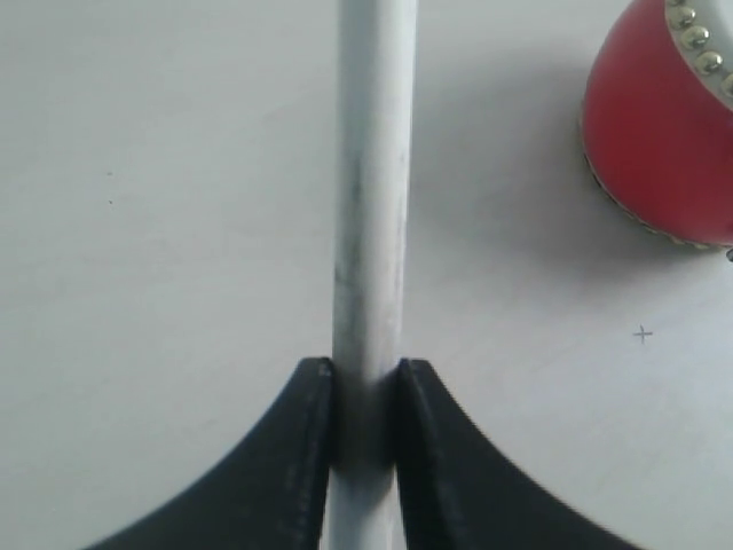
Q1. Need depth of the spot at (x=47, y=103) from the camera. Measure in inches. Leave out the unit.
A1. 11.8

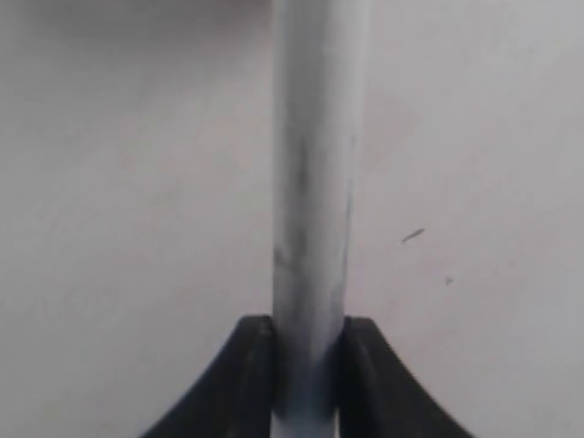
Q2. Need depth of the spot at (x=63, y=258) from the camera. Measure in inches. Leave out the unit.
A2. 12.0

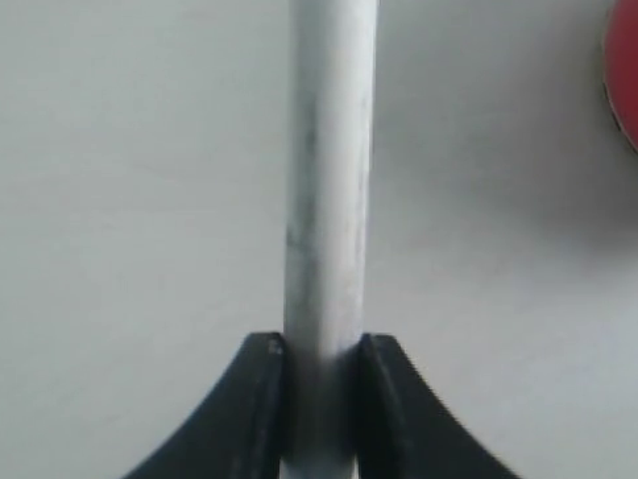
Q3. Need depth of the spot at (x=187, y=58) from the camera. Measure in inches. Leave out the unit.
A3. 10.2

